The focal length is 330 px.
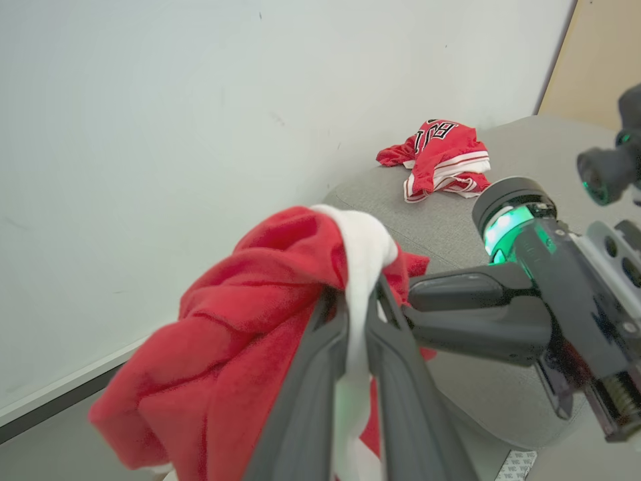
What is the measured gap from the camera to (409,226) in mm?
536

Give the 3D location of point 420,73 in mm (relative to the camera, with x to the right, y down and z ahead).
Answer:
(266, -442, 853)

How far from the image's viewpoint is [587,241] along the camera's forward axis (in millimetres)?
130

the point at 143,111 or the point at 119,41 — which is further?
the point at 143,111

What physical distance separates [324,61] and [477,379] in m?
0.64

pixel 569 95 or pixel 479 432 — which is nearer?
pixel 479 432

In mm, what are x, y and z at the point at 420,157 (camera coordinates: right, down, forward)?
(177, -146, 563)

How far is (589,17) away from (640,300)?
5.090 ft

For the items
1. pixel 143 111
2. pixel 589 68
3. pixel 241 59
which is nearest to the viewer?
pixel 143 111

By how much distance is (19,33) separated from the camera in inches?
15.13

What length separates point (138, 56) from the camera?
0.47m

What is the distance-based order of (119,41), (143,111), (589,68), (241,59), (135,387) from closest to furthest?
(135,387) → (119,41) → (143,111) → (241,59) → (589,68)

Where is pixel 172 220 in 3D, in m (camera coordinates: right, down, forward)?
(-0.264, -0.035, 0.607)

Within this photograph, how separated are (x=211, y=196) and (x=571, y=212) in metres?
0.64

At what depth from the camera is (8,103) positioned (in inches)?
15.92

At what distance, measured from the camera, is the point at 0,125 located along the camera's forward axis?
40.8cm

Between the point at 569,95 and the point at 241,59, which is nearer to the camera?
the point at 241,59

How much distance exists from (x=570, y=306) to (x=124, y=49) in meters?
0.57

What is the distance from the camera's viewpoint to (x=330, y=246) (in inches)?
3.73

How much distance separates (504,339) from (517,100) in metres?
1.57

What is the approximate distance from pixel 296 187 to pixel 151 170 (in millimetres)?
308

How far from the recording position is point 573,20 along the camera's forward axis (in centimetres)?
114.0

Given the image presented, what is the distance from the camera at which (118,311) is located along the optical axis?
61.6 centimetres
